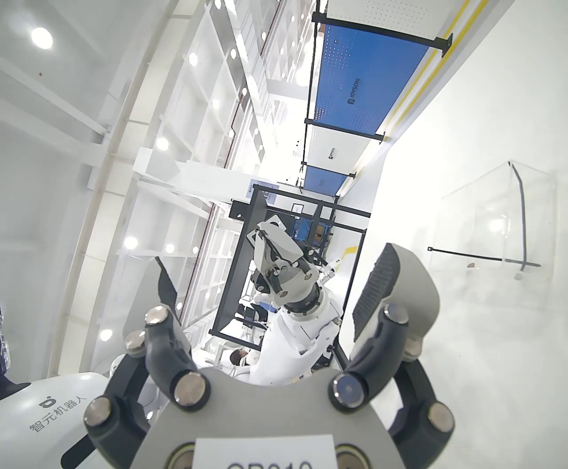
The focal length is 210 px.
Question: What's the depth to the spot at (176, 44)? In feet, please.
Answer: 9.8 feet

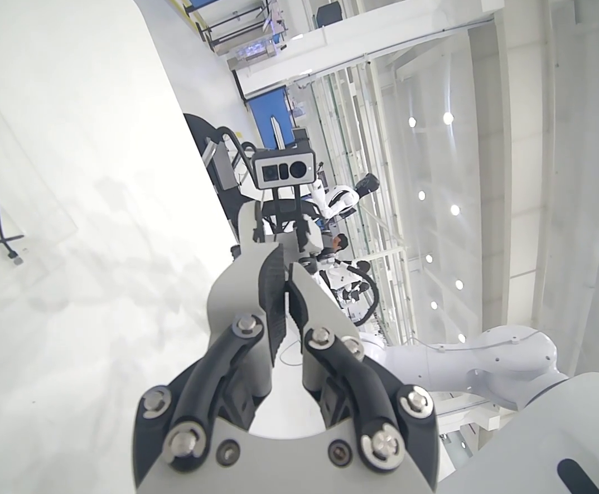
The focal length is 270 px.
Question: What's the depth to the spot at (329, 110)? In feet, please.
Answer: 19.2 feet

